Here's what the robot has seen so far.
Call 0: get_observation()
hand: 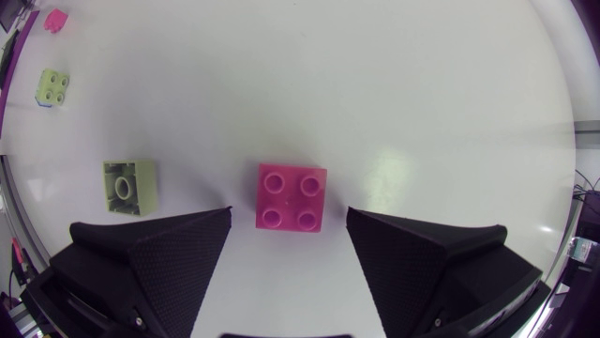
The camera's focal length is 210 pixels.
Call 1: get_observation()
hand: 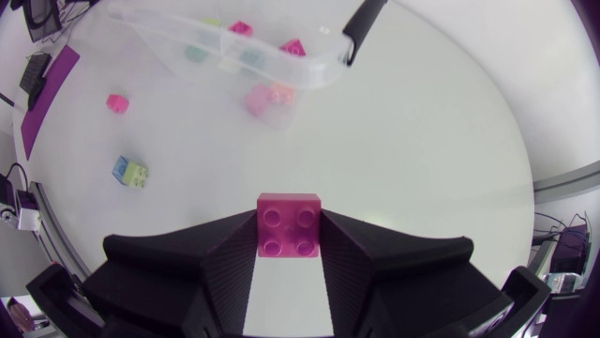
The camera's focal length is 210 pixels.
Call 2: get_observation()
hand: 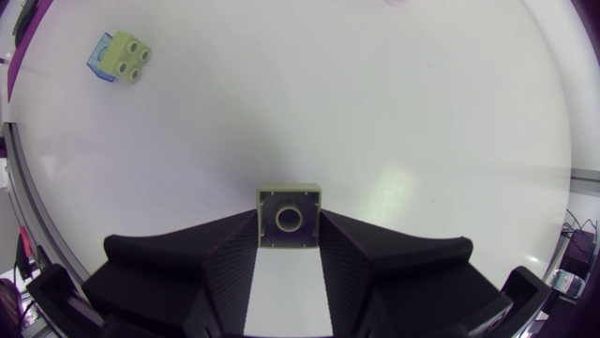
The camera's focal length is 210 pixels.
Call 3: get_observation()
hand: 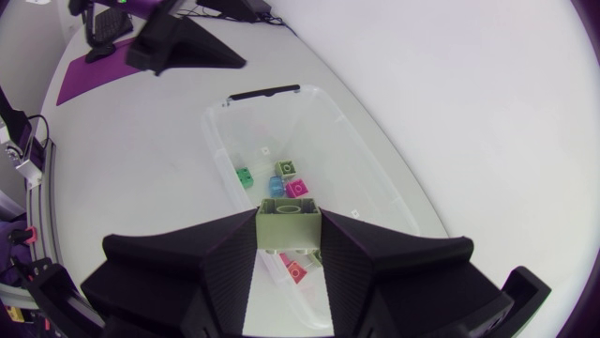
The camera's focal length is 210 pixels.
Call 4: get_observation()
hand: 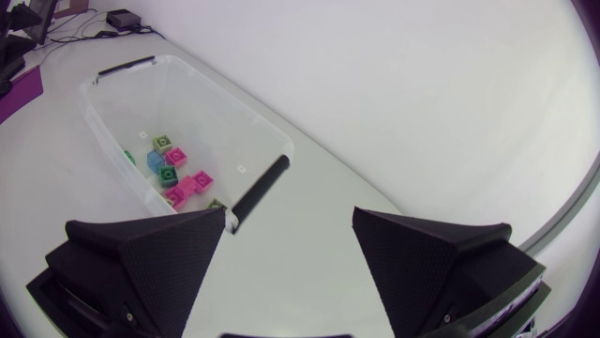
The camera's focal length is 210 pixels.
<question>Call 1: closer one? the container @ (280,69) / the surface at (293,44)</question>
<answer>the container @ (280,69)</answer>
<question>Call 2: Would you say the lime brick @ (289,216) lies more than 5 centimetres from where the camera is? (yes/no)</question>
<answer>yes</answer>
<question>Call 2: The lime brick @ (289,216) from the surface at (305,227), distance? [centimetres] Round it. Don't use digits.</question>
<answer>one centimetre</answer>
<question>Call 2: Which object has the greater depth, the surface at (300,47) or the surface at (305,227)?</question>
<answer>the surface at (300,47)</answer>
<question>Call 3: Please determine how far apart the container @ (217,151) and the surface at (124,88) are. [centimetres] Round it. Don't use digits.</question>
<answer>forty-four centimetres</answer>
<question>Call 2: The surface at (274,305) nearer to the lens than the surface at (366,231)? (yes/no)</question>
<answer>no</answer>
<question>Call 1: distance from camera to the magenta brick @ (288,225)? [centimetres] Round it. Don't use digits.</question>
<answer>ten centimetres</answer>
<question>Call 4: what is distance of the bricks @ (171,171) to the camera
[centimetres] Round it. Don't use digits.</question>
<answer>thirty-four centimetres</answer>
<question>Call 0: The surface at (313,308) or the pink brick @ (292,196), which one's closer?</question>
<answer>the pink brick @ (292,196)</answer>
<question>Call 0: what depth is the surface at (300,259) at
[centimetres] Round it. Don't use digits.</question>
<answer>twelve centimetres</answer>
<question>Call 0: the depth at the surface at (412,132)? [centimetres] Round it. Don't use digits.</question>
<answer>twelve centimetres</answer>
